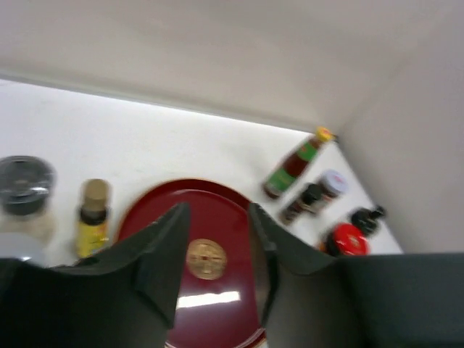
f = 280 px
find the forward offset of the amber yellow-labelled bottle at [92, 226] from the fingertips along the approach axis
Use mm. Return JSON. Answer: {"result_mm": 83}
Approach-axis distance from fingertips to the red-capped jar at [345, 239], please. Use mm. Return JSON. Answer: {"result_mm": 126}
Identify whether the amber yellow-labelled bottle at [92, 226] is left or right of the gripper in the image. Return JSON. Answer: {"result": "left"}
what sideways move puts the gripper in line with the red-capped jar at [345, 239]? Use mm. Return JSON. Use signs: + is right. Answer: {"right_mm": 193}
